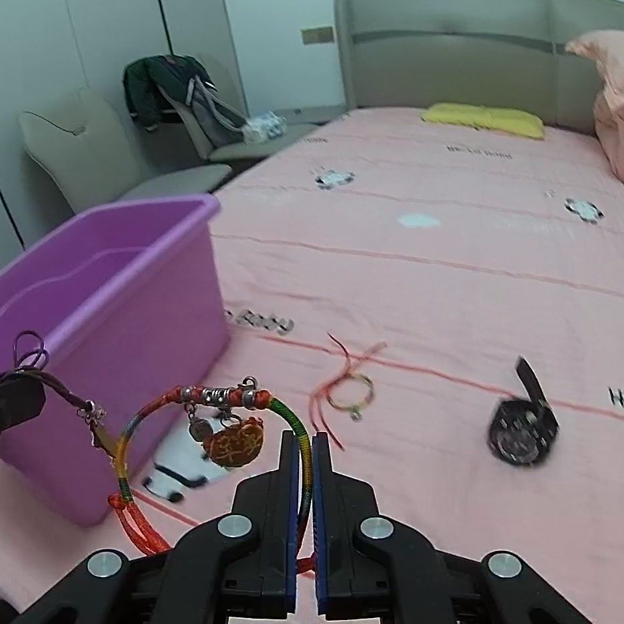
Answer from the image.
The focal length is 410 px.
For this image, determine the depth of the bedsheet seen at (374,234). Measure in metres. 0.684
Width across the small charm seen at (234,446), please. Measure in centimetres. 2.1
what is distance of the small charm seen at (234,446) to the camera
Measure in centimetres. 13.3
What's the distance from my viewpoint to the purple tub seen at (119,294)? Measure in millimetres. 295
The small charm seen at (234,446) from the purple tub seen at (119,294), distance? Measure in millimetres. 216
